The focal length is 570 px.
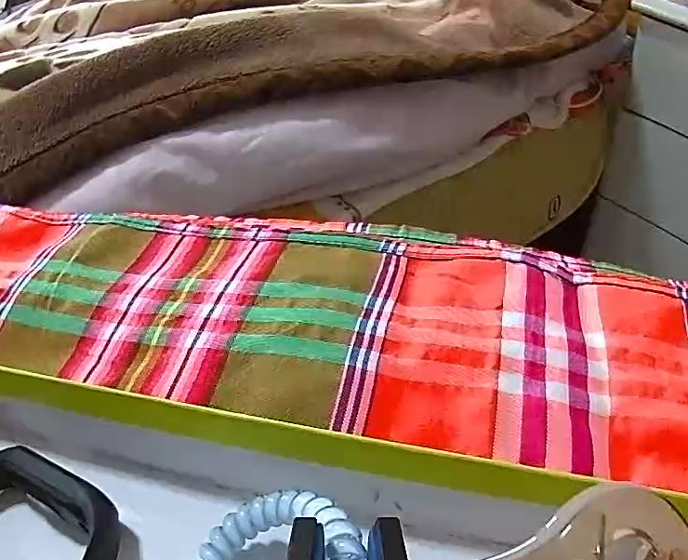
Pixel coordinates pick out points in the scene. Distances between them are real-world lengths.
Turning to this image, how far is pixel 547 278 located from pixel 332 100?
29.6 centimetres

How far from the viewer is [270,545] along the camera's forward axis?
13.6 cm

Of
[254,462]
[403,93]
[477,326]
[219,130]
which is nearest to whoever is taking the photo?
[254,462]

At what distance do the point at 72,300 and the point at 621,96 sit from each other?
727 mm

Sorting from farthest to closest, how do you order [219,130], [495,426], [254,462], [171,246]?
1. [219,130]
2. [171,246]
3. [495,426]
4. [254,462]

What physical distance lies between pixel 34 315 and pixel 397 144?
0.359 metres

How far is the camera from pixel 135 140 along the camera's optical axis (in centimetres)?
40.7

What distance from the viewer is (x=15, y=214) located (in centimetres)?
27.4

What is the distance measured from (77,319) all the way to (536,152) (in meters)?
0.596

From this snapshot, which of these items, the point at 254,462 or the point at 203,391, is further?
the point at 203,391

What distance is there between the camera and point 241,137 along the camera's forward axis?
0.433 meters

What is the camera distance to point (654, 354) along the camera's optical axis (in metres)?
0.196

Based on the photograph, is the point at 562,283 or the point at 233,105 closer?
the point at 562,283

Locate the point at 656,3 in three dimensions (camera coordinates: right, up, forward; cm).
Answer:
(38.3, 36.9, 58.4)

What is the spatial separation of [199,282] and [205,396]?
0.062 meters

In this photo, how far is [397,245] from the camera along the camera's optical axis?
249 millimetres

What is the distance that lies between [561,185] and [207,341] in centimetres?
64.1

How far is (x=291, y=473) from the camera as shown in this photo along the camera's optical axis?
144 millimetres

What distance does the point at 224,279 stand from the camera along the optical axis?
23.0cm

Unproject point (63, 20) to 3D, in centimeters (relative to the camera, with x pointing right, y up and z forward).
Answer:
(-46.1, 46.2, 81.9)

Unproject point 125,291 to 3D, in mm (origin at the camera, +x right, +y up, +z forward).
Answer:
(-90, -2, 227)

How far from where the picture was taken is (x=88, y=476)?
0.517ft

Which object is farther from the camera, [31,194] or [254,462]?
[31,194]
